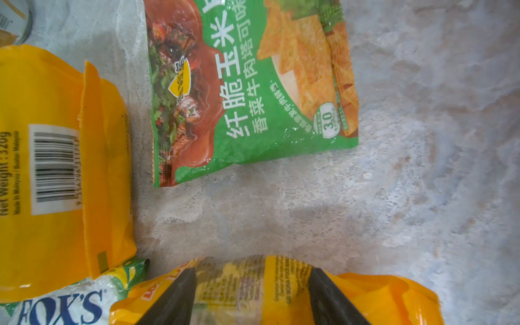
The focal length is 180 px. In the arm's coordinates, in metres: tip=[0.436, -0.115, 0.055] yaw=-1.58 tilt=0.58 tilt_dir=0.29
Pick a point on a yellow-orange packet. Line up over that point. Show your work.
Yellow-orange packet: at (233, 280)
Where the gripper would land: (249, 277)
Offset right in the picture ≈ -0.009 m
Offset up in the picture ≈ -0.002 m
Picture right, in the arm's axes = (cos(yaw), sin(yaw)) = (cos(-1.58), sin(-1.58)) = (-0.009, -1.000)
Picture up, in the arm's axes = (-sin(yaw), cos(yaw)) = (1.000, -0.009)
Move = offset right × picture right + offset up × picture up = -0.009 × (-0.009, -1.000) + (-0.002) × (1.000, -0.009) = (-0.002, 0.009) m
Target = tip + move = (0.436, -0.115) + (-0.002, 0.009) = (0.434, -0.106) m
Distance to move = √((-0.002)² + 0.009²) = 0.009 m
Lined up to begin with (within 0.02 m)? 0.009 < 0.02, so yes
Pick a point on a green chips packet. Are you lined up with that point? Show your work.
Green chips packet: at (253, 84)
Where the gripper would land: (249, 277)
Offset right in the picture ≈ 0.001 m
Offset up in the picture ≈ 0.103 m
Picture right, in the arm's axes = (cos(yaw), sin(yaw)) = (cos(-1.58), sin(-1.58)) = (-0.009, -1.000)
Picture up, in the arm's axes = (-sin(yaw), cos(yaw)) = (1.000, -0.009)
Move = offset right × picture right + offset up × picture up = 0.001 × (-0.009, -1.000) + 0.103 × (1.000, -0.009) = (0.103, -0.002) m
Target = tip + move = (0.436, -0.115) + (0.103, -0.002) = (0.539, -0.117) m
Distance to move = √(0.103² + (-0.002)²) = 0.103 m
Lined up (within 0.02 m)? 0.103 ≥ 0.02, so no
